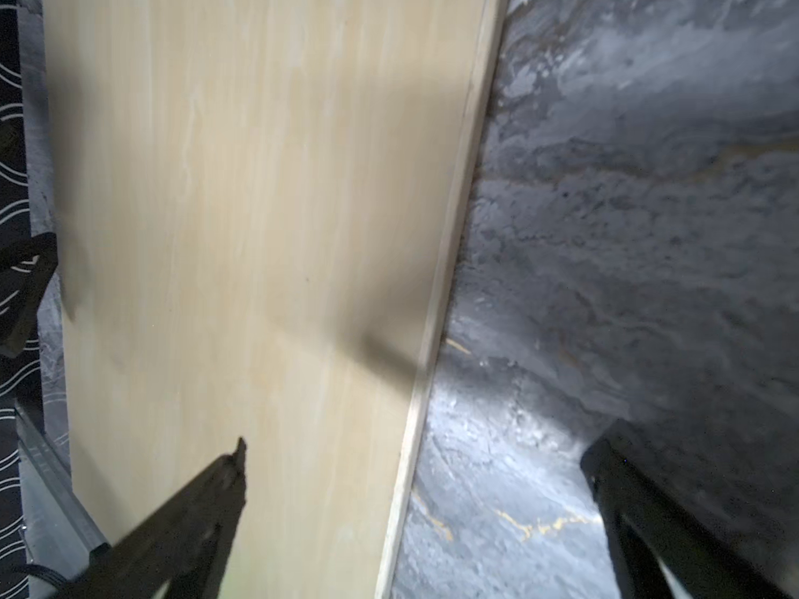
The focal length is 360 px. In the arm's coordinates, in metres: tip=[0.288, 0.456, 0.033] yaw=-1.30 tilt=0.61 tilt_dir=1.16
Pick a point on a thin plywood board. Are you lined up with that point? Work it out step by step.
Thin plywood board: pixel (268, 95)
Going straight down, the gripper lands at: (458, 436)
Error right in the picture: about -0.076 m
Error up in the picture: about 0.107 m
Picture right, in the arm's axes = (cos(yaw), sin(yaw)) = (cos(-1.30), sin(-1.30)) = (0.267, -0.964)
Picture up, in the arm's axes = (-sin(yaw), cos(yaw)) = (0.964, 0.267)
Move = error right * picture right + error up * picture up = -0.076 * (0.267, -0.964) + 0.107 * (0.964, 0.267) = (0.083, 0.102) m
New position = tip + move = (0.288, 0.456) + (0.083, 0.102) = (0.371, 0.558) m
Distance to move = sqrt(0.083^2 + 0.102^2) = 0.132 m
Lined up (within 0.02 m)? 0.132 >= 0.02, so no
